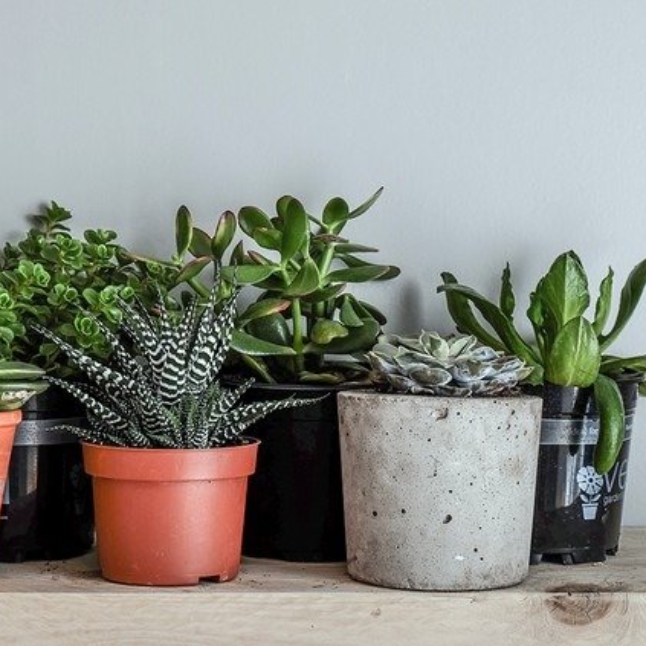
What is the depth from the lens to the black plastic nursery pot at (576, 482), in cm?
120.1
